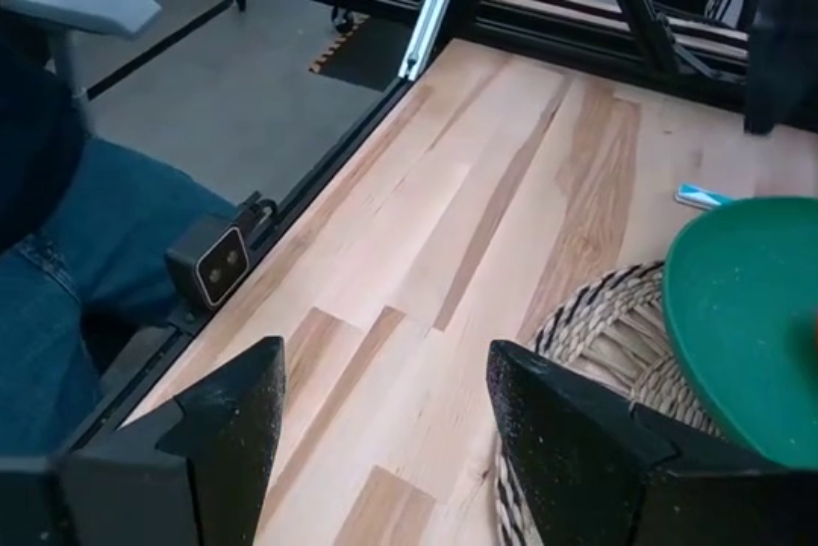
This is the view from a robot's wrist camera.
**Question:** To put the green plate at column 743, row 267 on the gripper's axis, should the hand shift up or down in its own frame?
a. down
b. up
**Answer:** a. down

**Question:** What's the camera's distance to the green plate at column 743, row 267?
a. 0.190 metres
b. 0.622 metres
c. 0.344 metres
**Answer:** c. 0.344 metres

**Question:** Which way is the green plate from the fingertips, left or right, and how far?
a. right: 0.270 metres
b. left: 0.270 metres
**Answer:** a. right: 0.270 metres

